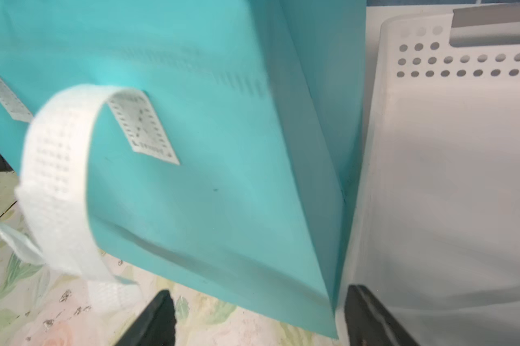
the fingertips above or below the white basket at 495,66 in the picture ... Below.
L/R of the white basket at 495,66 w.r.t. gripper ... Right.
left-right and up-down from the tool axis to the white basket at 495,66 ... Right by 0.246 m, up by 0.027 m.
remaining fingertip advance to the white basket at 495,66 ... 0.226 m.
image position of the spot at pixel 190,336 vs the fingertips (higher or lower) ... Lower.
